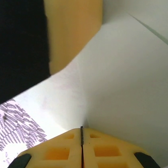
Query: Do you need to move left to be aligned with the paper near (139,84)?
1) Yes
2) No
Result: 2)
